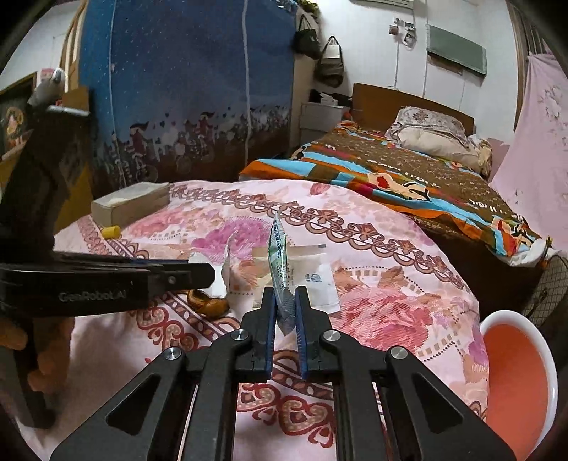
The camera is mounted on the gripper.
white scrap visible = Yes.
